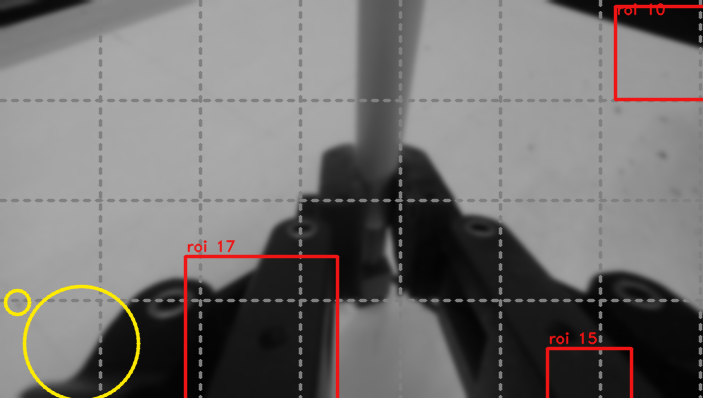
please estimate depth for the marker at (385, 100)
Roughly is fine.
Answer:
3 inches
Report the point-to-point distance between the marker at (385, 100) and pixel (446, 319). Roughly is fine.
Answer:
2 inches
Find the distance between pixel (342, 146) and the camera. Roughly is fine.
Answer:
5 inches
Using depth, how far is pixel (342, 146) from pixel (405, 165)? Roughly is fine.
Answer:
1 inch
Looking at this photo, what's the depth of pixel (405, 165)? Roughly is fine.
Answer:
4 inches
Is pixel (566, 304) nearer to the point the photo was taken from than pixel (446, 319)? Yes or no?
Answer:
Yes
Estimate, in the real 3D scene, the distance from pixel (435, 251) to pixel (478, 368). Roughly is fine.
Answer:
1 inch
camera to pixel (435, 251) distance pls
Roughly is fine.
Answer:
3 inches
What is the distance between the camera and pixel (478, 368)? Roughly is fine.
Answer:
3 inches
